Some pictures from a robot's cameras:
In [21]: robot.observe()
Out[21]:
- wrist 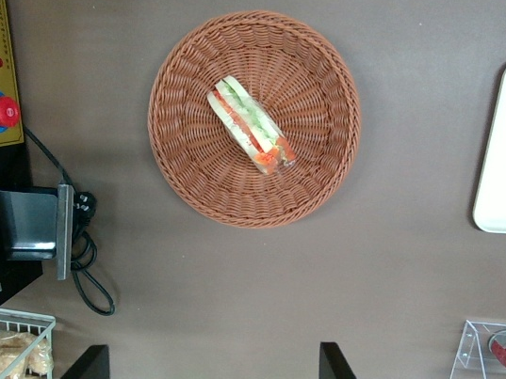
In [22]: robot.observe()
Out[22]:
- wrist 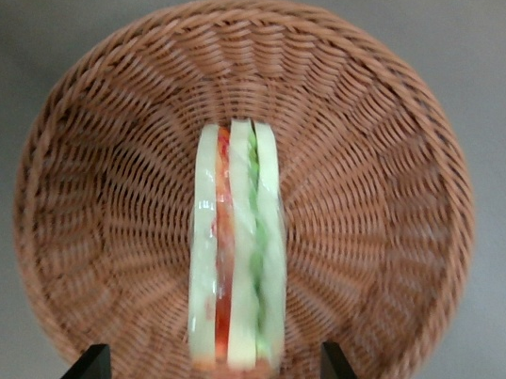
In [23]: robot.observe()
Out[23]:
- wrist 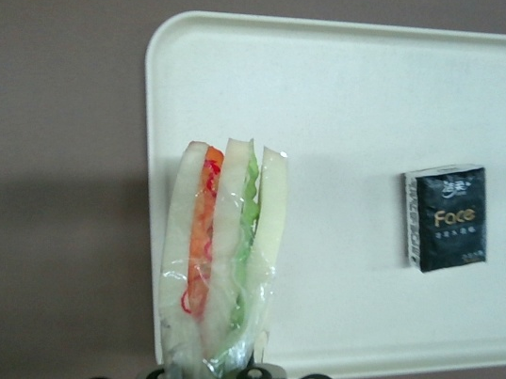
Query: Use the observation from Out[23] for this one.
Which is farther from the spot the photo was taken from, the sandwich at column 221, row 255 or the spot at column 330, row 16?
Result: The spot at column 330, row 16 sits farther back.
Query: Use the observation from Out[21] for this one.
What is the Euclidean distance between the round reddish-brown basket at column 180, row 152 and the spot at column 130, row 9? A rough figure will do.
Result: They're about 21 cm apart.
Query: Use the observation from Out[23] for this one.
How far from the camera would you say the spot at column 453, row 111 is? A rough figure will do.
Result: The depth is 28 cm.
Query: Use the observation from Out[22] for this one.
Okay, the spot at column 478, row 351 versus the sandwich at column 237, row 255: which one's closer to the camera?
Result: That's the sandwich at column 237, row 255.
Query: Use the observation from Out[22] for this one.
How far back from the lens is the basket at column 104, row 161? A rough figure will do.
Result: Estimated at 26 cm.
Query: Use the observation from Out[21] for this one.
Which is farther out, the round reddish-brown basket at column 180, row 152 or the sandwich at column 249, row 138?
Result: The round reddish-brown basket.
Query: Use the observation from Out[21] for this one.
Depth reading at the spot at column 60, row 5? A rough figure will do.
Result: Around 54 cm.
